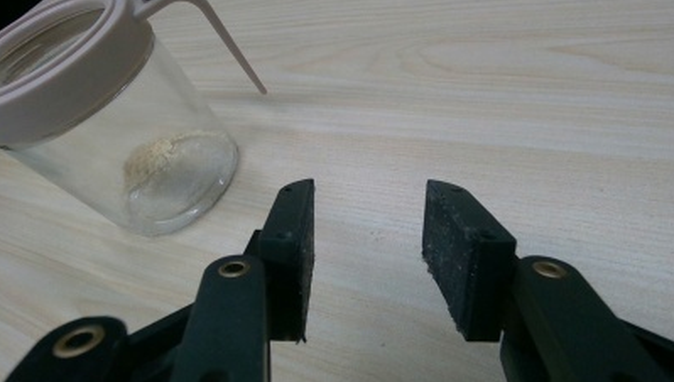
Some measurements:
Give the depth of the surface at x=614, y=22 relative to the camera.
7.5 inches.

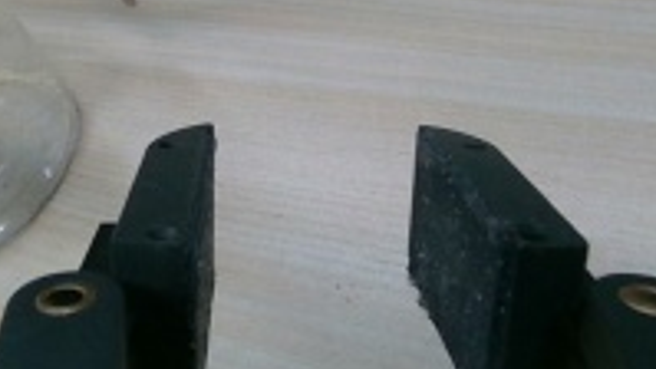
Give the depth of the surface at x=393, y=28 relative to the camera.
8.0 inches.

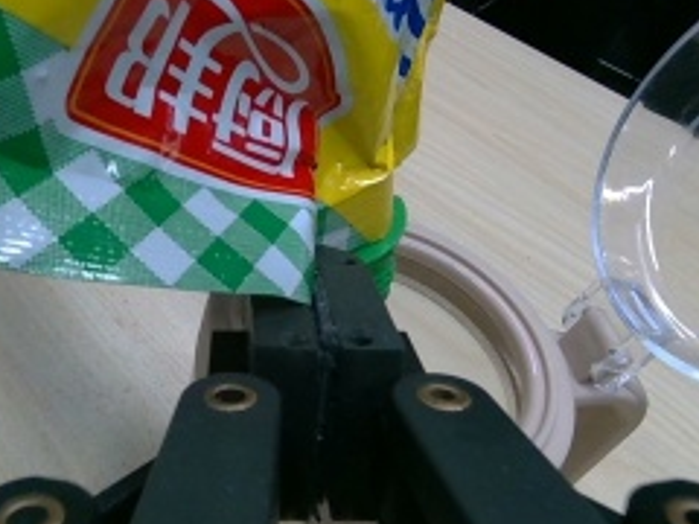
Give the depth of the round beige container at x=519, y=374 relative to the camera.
5.7 inches.

